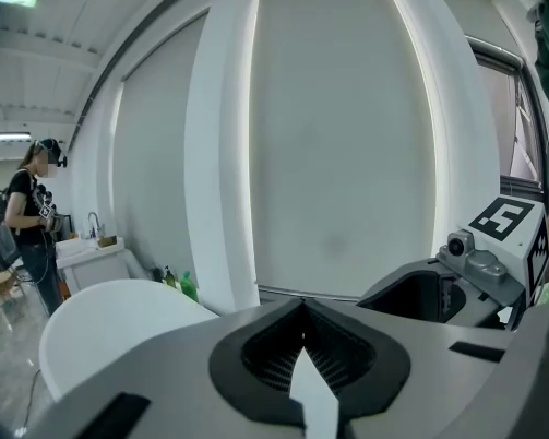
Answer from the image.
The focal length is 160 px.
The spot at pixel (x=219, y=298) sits 68.0 cm from the camera.
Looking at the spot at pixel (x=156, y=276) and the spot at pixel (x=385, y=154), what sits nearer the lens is the spot at pixel (x=385, y=154).
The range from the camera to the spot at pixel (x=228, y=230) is 62.9 cm.
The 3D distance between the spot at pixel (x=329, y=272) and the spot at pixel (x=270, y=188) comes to 43.4 cm.
